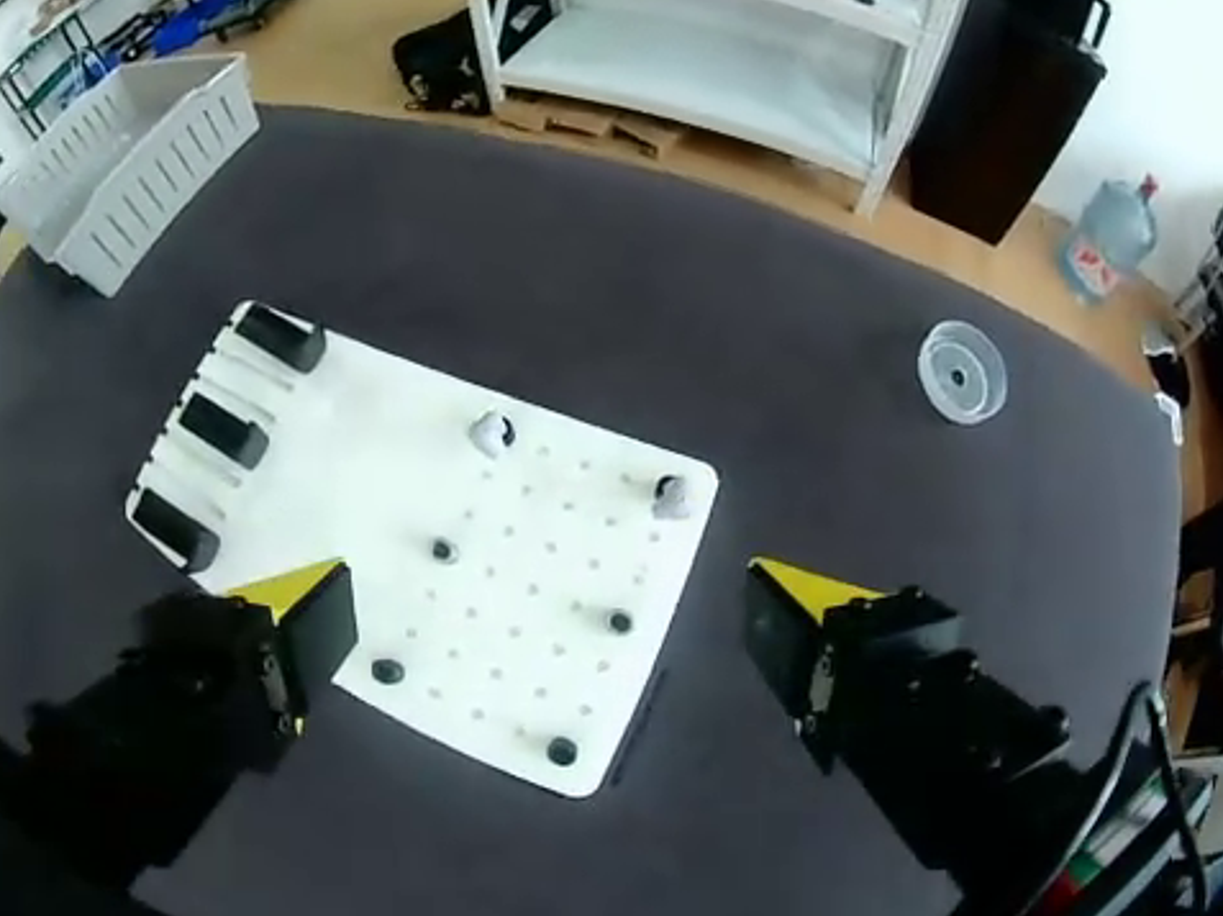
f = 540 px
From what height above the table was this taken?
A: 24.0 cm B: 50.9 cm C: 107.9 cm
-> A
